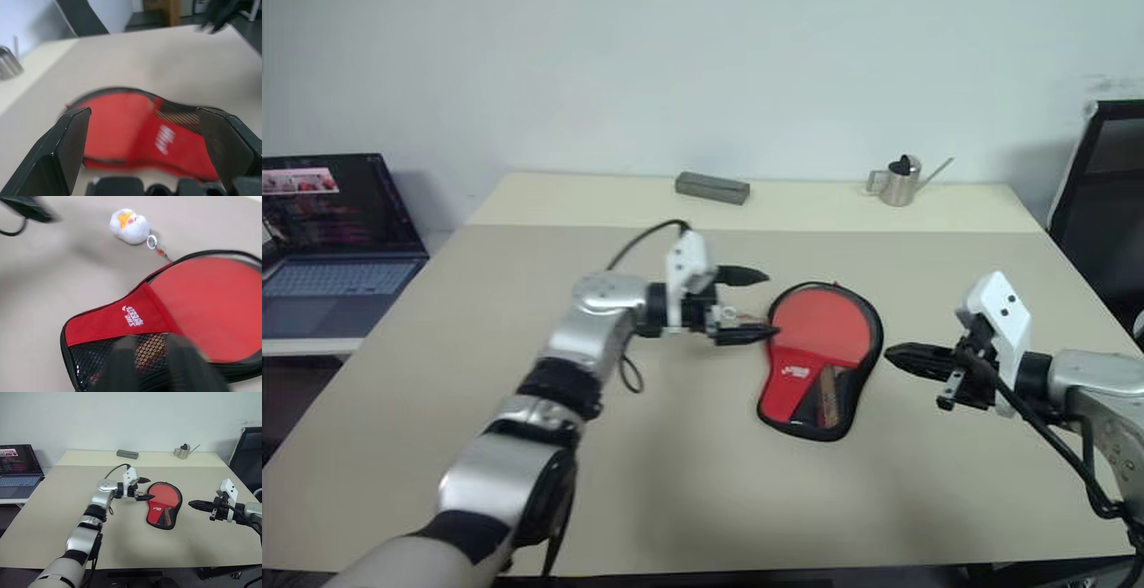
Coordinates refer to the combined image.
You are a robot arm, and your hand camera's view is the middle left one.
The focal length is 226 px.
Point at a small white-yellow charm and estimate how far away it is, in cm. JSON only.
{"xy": [130, 225], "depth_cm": 34.1}
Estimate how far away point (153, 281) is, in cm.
29.4
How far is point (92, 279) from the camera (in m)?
0.32
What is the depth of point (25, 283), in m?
0.33
